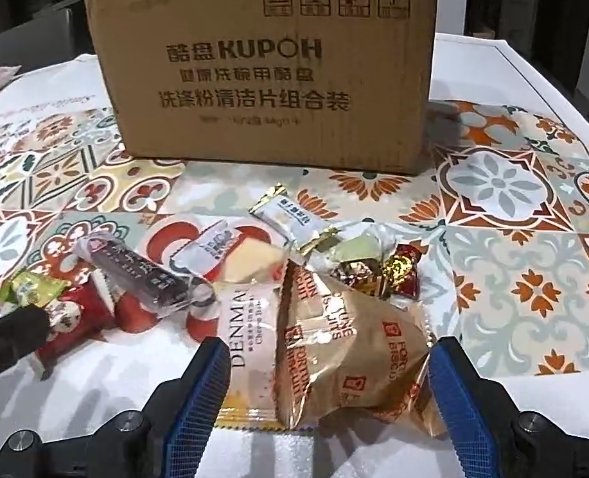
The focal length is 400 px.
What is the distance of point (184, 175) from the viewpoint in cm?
28.2

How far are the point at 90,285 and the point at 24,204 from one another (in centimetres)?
16.5

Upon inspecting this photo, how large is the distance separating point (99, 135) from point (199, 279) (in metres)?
0.253

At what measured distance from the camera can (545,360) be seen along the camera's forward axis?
0.487 feet

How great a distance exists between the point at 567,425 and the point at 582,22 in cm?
287.3

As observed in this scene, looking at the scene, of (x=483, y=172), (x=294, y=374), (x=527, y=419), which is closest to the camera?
(x=527, y=419)

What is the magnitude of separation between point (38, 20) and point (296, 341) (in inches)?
42.22

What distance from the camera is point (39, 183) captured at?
0.305m

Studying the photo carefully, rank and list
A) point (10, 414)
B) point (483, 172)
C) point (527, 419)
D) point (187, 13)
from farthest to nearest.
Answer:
point (483, 172) > point (187, 13) > point (10, 414) > point (527, 419)

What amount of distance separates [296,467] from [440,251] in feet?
0.439

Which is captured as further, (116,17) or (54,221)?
(54,221)

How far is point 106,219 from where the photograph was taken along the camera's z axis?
25.3 cm

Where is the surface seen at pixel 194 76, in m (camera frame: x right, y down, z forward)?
(-0.067, -0.105, 0.239)

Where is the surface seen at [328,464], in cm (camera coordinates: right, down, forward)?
(1.1, 8.5, 13.1)

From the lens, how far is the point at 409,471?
12.5 cm

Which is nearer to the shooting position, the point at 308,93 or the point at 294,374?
the point at 294,374

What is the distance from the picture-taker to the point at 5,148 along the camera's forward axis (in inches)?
15.16

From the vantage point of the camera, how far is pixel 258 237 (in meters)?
0.226

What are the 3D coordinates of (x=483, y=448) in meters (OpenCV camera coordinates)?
(0.035, 0.040, 0.061)

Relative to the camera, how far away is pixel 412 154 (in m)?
0.245

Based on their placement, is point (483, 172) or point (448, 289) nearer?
point (448, 289)

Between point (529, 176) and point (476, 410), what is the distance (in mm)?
238

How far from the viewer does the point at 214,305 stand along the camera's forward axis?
0.631 ft
